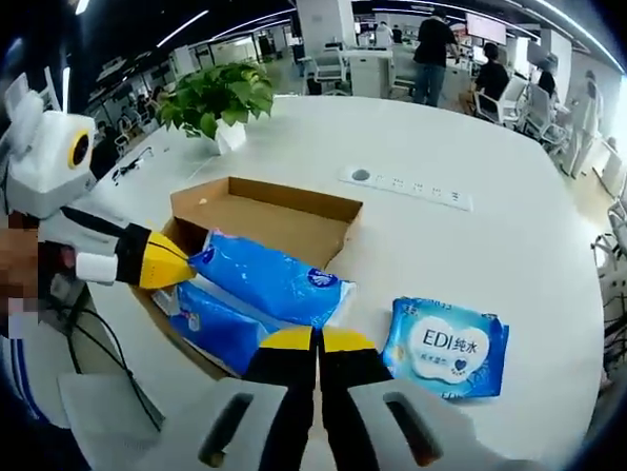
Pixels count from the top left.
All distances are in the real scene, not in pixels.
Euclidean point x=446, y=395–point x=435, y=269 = 8 inches.
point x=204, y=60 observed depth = 166 inches.
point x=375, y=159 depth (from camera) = 20 inches.
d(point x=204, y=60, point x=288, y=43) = 99 inches.
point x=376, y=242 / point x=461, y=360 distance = 9 inches.
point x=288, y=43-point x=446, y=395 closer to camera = Point x=446, y=395.
